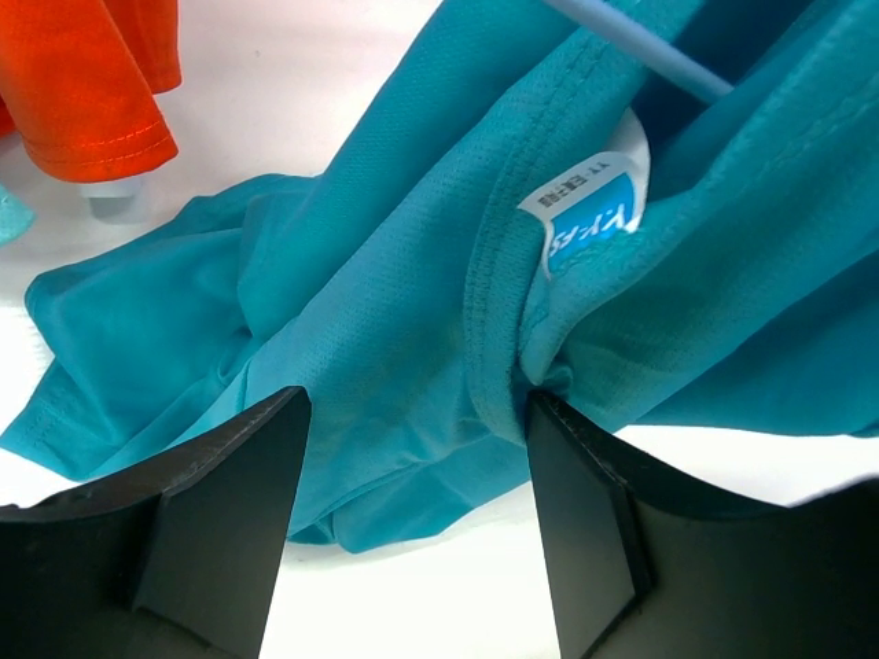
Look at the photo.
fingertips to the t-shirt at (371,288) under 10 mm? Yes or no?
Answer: No.
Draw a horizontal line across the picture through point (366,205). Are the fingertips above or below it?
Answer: In the picture, the fingertips are below point (366,205).
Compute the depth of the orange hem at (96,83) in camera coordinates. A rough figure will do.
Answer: Around 159 mm.
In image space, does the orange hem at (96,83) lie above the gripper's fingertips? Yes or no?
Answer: Yes.
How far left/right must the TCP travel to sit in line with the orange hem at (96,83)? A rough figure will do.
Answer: It's 96 mm to the left.
